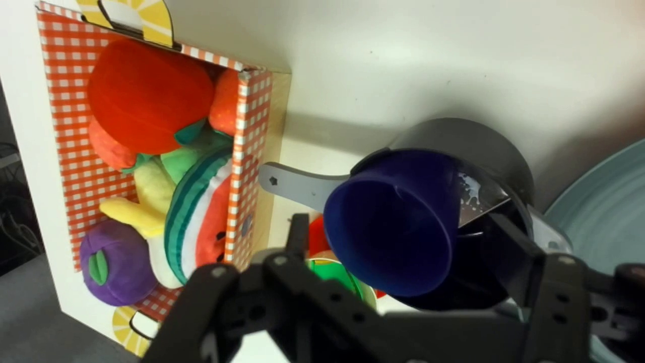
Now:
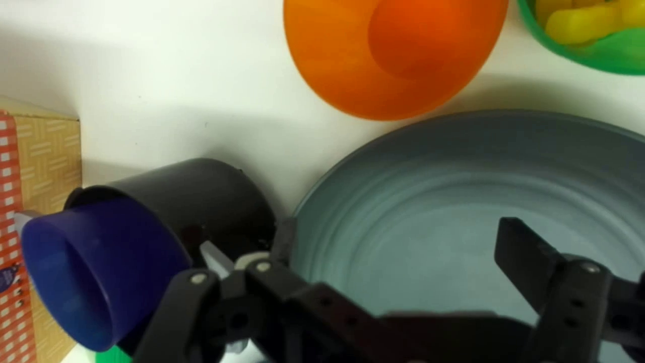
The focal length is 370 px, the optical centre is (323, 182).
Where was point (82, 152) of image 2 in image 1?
[289, 104]
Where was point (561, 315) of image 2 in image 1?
on the gripper
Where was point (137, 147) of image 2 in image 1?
[358, 103]
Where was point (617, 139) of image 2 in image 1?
out of view
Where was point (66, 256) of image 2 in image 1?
[346, 208]
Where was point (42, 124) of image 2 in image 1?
[279, 78]
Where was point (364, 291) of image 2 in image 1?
[603, 249]
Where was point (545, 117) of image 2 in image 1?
out of view
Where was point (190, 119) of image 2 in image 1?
[429, 76]
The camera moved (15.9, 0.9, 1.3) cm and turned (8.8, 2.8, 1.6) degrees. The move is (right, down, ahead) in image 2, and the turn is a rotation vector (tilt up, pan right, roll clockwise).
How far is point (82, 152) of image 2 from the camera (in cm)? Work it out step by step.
Match in image 1: (289, 104)
Lens distortion: small
With the camera's turn undone = (289, 104) rotated by (-8.8, -2.8, -1.6) degrees = (270, 163)
Disparity in x = 270 - 82 = 188 px
Pixels from centre = 270 - 323 = -53 px
Depth = (focal length * move right - pixels from centre * move ahead) / disparity = (370 * 15.9 - (-53) * 1.3) / 188 = (5883 - (-68.9)) / 188 = 5951.9 / 188 = 31.7 cm
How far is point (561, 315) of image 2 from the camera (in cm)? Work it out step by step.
Match in image 1: it moves with the camera, so can't triangulate
Depth: about 8.7 cm
